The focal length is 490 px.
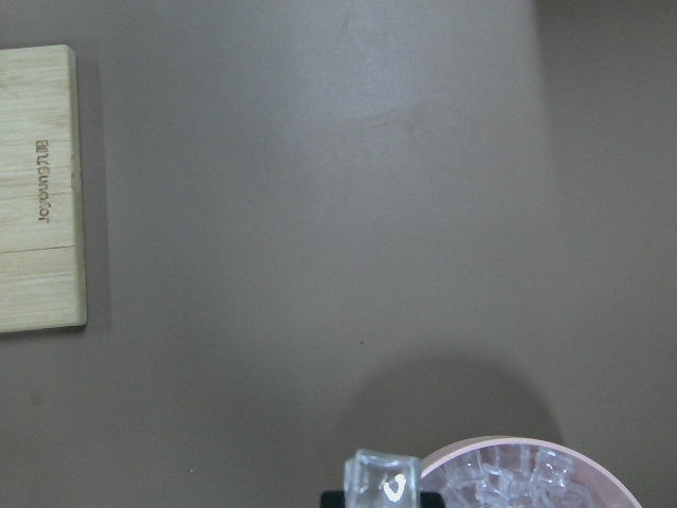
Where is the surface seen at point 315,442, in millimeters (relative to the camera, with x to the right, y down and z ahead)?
(-20, 157, 403)

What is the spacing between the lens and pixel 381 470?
0.510 feet

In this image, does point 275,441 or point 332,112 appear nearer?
point 275,441

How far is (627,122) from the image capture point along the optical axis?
0.442 meters

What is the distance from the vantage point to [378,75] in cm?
44.0

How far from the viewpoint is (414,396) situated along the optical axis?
410 millimetres

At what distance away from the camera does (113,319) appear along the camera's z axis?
409mm

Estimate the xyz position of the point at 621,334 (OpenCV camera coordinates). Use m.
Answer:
(0.242, 0.071, 0.421)

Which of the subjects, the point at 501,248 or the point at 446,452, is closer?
the point at 446,452

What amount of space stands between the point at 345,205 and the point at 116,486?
297mm

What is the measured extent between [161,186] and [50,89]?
12.3 centimetres

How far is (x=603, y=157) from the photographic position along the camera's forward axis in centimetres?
43.8

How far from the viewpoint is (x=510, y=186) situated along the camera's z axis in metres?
0.432

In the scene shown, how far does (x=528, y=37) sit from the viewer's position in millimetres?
449

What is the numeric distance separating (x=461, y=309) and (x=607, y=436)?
0.161 m

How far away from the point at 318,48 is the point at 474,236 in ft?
0.718

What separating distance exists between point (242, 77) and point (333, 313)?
0.224m

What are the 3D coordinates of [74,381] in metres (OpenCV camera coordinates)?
(-0.219, 0.106, 0.403)

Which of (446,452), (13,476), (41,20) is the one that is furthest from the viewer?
(41,20)

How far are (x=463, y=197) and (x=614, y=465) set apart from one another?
0.845 ft

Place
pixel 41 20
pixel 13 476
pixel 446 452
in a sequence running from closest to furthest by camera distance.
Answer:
pixel 446 452 < pixel 13 476 < pixel 41 20

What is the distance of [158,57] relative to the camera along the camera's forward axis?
43.6 centimetres

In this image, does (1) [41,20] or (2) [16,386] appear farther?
(1) [41,20]
